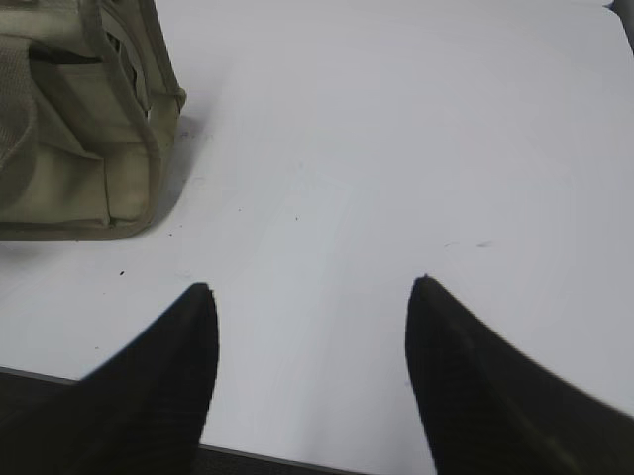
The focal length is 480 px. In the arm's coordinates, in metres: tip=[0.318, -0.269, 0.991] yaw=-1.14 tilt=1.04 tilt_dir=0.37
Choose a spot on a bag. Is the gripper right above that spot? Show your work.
Bag: pixel (79, 149)
Spot straight below the gripper: (275, 468)
Error right in the image ≈ -0.142 m
Error up in the image ≈ 0.187 m
Image right, in the arm's axes = (cos(yaw), sin(yaw)) = (cos(-1.14), sin(-1.14)) = (0.418, -0.909)
Image up, in the arm's axes = (-sin(yaw), cos(yaw)) = (0.909, 0.418)
Move = error right · image right + error up · image up = -0.142 · (0.418, -0.909) + 0.187 · (0.909, 0.418) = (0.111, 0.207) m
Target = tip + move = (0.318, -0.269) + (0.111, 0.207) = (0.429, -0.062) m
Distance to move = √(0.111² + 0.207²) = 0.235 m
Lined up (within 0.02 m)? 0.235 ≥ 0.02, so no
